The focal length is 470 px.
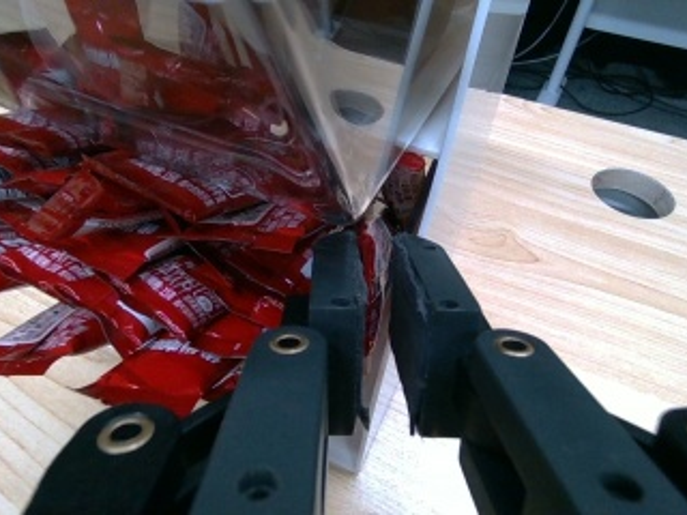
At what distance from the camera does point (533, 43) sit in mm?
1648

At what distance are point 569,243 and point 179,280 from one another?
0.230m

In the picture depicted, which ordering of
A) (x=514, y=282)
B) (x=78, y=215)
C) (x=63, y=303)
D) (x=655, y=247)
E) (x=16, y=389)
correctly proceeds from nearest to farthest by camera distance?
1. (x=78, y=215)
2. (x=63, y=303)
3. (x=16, y=389)
4. (x=514, y=282)
5. (x=655, y=247)

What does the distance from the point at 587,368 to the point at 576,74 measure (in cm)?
192.0

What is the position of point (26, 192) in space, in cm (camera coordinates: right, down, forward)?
(-8.4, -1.7, 12.2)

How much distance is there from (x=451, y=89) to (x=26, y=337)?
11.3 cm

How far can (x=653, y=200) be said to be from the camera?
309mm

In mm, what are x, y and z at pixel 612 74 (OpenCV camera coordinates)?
(1043, -711, 1810)

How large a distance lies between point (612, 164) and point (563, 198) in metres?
0.060

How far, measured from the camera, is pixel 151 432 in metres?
0.057

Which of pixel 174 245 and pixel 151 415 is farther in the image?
pixel 174 245

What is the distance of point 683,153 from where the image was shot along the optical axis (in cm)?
33.4

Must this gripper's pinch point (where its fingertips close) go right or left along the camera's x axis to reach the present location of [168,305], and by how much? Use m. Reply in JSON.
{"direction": "left", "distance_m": 0.049}

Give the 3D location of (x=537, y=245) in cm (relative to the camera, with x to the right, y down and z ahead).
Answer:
(11.1, -0.7, 26.7)

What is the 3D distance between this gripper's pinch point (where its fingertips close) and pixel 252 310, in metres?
0.030

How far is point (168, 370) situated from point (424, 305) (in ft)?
0.206

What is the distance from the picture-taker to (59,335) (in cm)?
10.7

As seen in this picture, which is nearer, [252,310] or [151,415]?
[151,415]

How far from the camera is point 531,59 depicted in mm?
1724

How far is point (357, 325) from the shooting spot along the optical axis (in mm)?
76

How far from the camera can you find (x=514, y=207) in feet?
0.946

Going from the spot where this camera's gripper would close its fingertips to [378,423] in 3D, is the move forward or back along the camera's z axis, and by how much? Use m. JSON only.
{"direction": "forward", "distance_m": 0.078}

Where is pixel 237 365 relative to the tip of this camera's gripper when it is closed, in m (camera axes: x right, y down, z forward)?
(-0.034, 0.021, 0.004)

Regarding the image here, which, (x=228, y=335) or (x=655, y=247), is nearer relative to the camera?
(x=228, y=335)

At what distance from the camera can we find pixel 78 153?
104 mm

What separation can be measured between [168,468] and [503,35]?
125mm

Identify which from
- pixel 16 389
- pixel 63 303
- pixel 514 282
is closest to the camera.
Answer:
pixel 63 303
